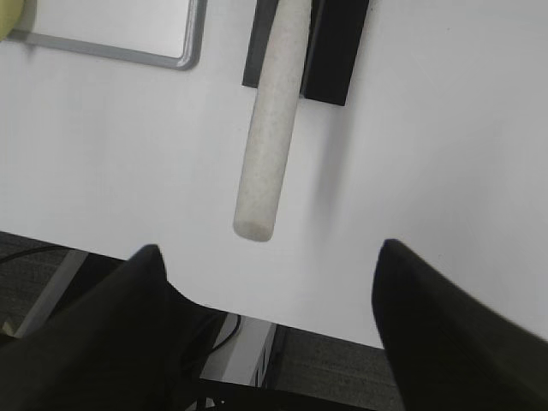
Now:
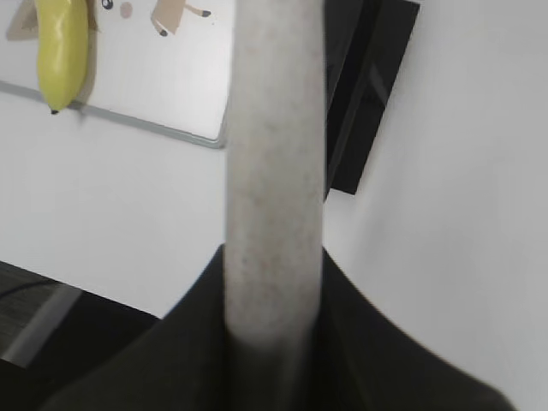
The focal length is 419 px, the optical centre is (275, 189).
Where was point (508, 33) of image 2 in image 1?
out of view
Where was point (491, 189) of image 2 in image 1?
[495, 82]
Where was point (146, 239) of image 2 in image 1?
[120, 180]
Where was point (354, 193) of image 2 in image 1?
[343, 105]
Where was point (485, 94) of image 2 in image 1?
out of view
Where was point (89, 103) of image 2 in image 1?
[34, 30]
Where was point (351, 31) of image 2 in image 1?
out of view
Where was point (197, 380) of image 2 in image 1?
on the gripper
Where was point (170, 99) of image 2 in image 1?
[124, 16]
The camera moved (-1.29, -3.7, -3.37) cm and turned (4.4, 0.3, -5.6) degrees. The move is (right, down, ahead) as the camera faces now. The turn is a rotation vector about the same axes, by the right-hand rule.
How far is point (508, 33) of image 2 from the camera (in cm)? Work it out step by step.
Same point in image 1: out of view, so can't triangulate
Depth by eye: about 32.3 cm
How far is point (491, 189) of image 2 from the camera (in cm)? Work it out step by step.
Same point in image 1: (495, 82)
Lens distortion: small
Without the rotation = (495, 82) rotated by (-4.4, -0.3, 5.6) degrees = (497, 137)
Shift in y = 137 - 189 = -52 px
Pixels from centre = 137 - 189 = -52 px
Depth = (focal length * move down - pixels from centre * move ahead) / shift = (419 * (-3.7) - (-52) * (-3.37)) / (-52) = (-1550.3 - 175.24) / (-52) = -1725.54 / (-52) = 33.2 cm
